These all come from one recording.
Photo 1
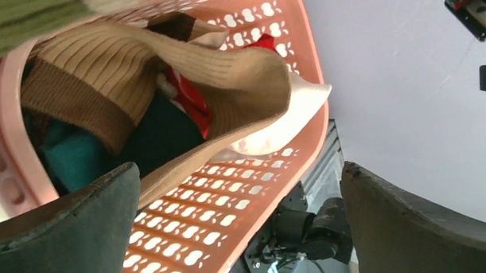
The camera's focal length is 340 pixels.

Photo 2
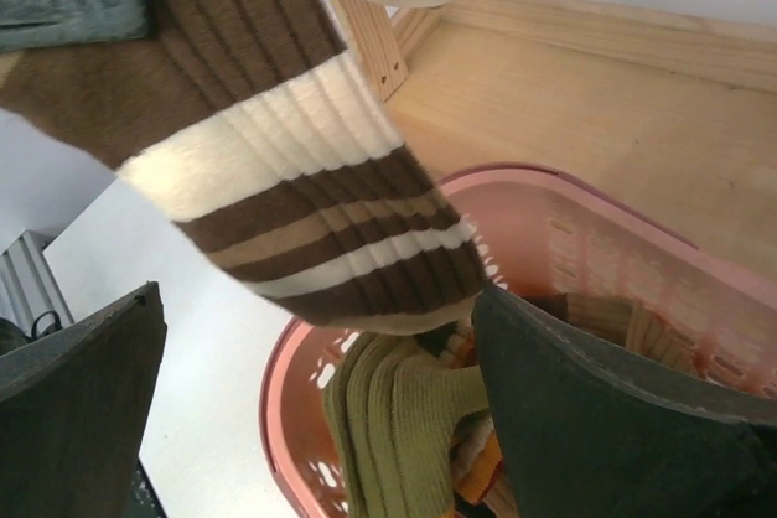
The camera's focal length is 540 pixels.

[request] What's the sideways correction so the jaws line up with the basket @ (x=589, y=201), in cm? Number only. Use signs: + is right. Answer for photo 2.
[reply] +12.6
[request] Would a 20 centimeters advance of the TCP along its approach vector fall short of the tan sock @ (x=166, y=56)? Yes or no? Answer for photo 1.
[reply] no
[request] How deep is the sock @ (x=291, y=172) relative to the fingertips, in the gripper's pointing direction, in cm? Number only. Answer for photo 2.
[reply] 1.0
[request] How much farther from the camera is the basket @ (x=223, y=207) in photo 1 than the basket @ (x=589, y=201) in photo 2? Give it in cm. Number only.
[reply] 5.1
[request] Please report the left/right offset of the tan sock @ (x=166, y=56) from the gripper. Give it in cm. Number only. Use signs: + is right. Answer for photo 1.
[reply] -5.0
